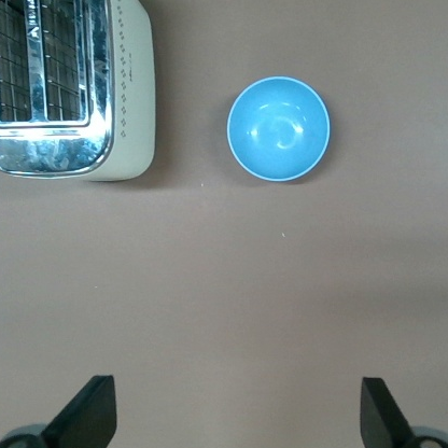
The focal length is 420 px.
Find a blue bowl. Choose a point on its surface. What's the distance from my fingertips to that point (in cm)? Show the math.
Where the fingertips would meet: at (237, 402), depth: about 16.4 cm
Blue bowl: at (278, 124), depth: about 58.1 cm
Ahead = object depth - fingertip depth = 58.1 - 16.4 = 41.7 cm
Right of the fingertips: about 3.0 cm
Down from the fingertips: about -23.0 cm
Distance = sqrt(ahead^2 + right^2 + down^2) = sqrt(41.7^2 + 3.0^2 + (-23.0)^2) = 47.7 cm
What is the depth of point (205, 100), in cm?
59.9
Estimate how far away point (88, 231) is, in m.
0.62
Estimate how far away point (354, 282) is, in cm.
62.3
